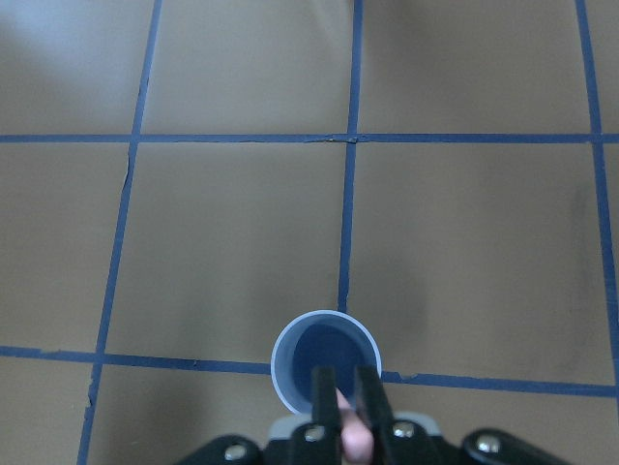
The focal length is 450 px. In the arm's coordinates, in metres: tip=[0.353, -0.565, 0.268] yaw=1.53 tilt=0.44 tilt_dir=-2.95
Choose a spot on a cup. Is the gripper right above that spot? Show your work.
Cup: pixel (303, 360)
Spot straight below the gripper: (359, 385)
Gap right in the picture ≈ -0.049 m
Gap up in the picture ≈ 0.021 m
Picture right, in the arm's axes = (cos(yaw), sin(yaw)) = (cos(1.53), sin(1.53)) = (0.041, 0.999)
Picture up, in the arm's axes = (-sin(yaw), cos(yaw)) = (-0.999, 0.041)
Move = gap right * picture right + gap up * picture up = -0.049 * (0.041, 0.999) + 0.021 * (-0.999, 0.041) = (-0.023, -0.048) m
Goal = tip + move = (0.353, -0.565) + (-0.023, -0.048) = (0.330, -0.613) m
Distance to move = sqrt((-0.023)^2 + (-0.048)^2) = 0.053 m
Lined up (within 0.02 m)? 0.053 >= 0.02, so no
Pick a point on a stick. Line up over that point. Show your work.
Stick: pixel (356, 444)
Spot straight below the gripper: (359, 385)
Gap right in the picture ≈ 0.005 m
Gap up in the picture ≈ -0.013 m
Picture right, in the arm's axes = (cos(yaw), sin(yaw)) = (cos(1.53), sin(1.53)) = (0.041, 0.999)
Picture up, in the arm's axes = (-sin(yaw), cos(yaw)) = (-0.999, 0.041)
Move = gap right * picture right + gap up * picture up = 0.005 * (0.041, 0.999) + (-0.013) * (-0.999, 0.041) = (0.013, 0.004) m
Goal = tip + move = (0.353, -0.565) + (0.013, 0.004) = (0.366, -0.561) m
Distance to move = sqrt(0.013^2 + 0.004^2) = 0.014 m
Lined up before the move (within 0.02 m)? 0.014 < 0.02, so yes
